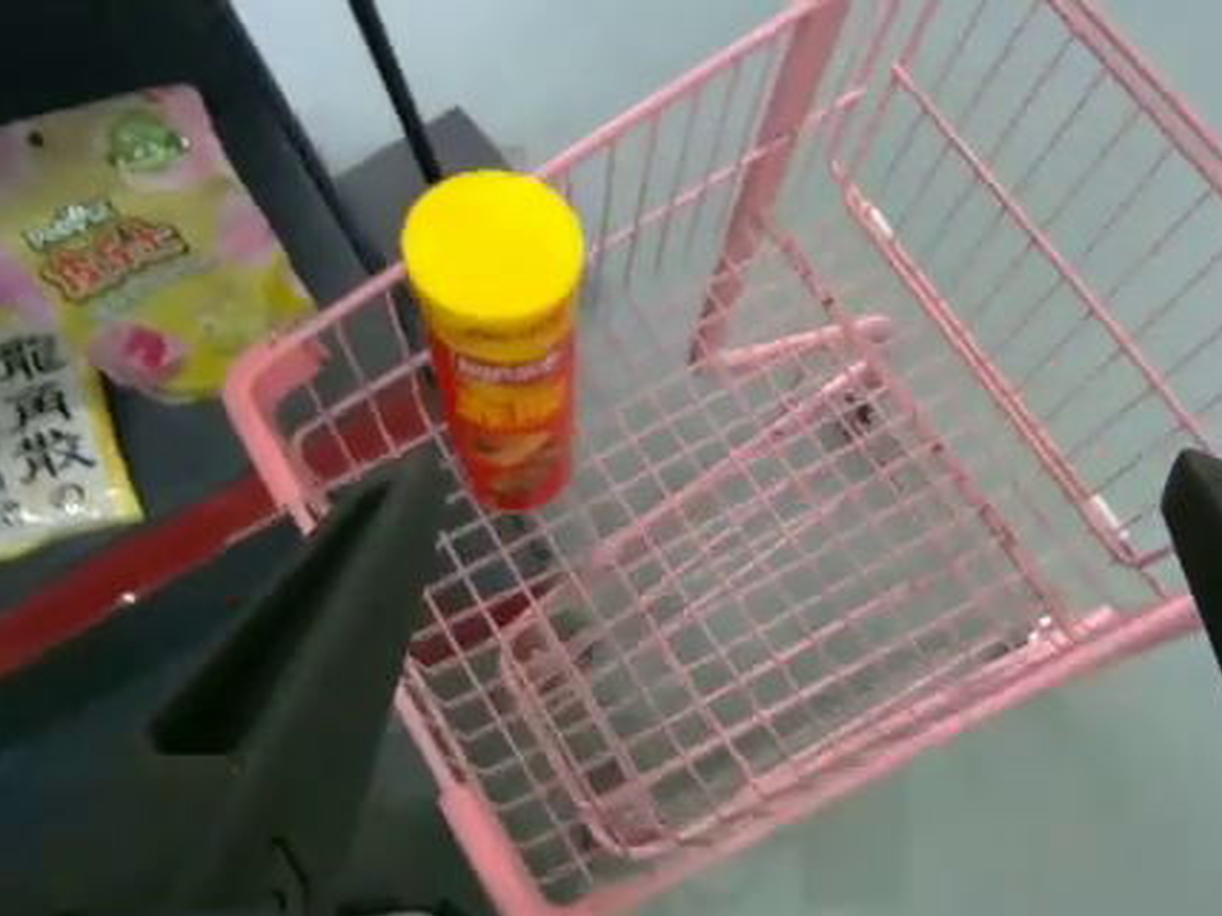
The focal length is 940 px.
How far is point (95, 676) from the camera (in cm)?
97.9
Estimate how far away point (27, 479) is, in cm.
60.9
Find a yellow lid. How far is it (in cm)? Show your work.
Location: (490, 239)
Opposite edges: (402, 249), (582, 249)
Size in pixels = 582 - 402 = 180 px
Real size ≈ 6.8 cm
Distance = focal length * real size / size in pixels = 940 * 6.8 / 180 = 35.5 cm
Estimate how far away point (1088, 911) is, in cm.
103.6
